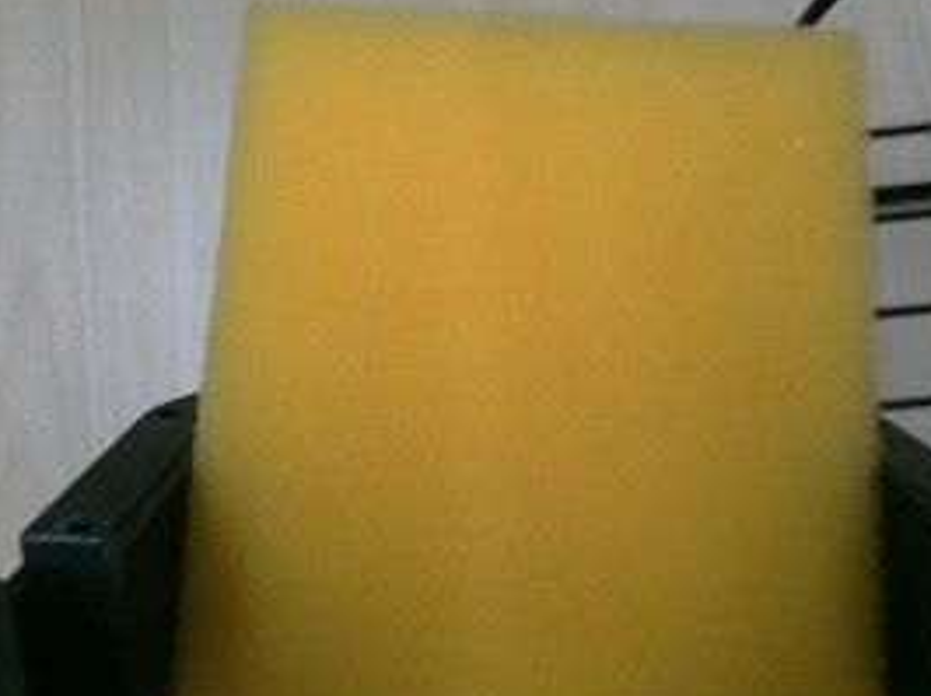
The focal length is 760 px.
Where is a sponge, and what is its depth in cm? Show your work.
Position in the image: (530, 414)
Edge pixels: (201, 400), (873, 400)
Apparent size = 873 - 201 = 672 px
Real size ≈ 6.2 cm
Depth = focal length × real size / apparent size = 760 × 6.2 / 672 = 7.0 cm
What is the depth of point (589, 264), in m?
0.067
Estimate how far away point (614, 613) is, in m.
0.065
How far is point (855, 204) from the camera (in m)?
0.071
